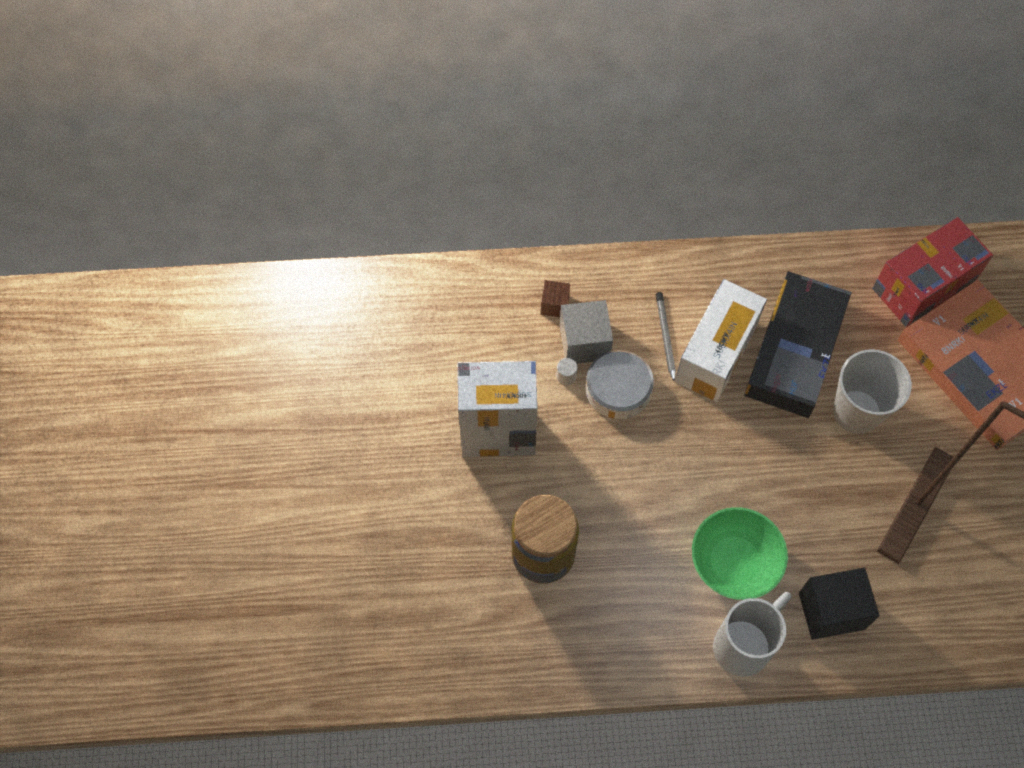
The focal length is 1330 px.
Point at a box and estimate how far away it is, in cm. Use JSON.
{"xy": [720, 340], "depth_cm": 166.7}
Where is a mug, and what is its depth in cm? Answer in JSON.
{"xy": [750, 635], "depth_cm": 158.7}
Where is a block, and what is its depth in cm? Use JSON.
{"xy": [554, 297], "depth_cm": 173.7}
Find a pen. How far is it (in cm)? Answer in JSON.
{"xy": [665, 335], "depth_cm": 174.2}
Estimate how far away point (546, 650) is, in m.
1.583
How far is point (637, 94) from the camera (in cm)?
192.8
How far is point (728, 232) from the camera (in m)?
2.308
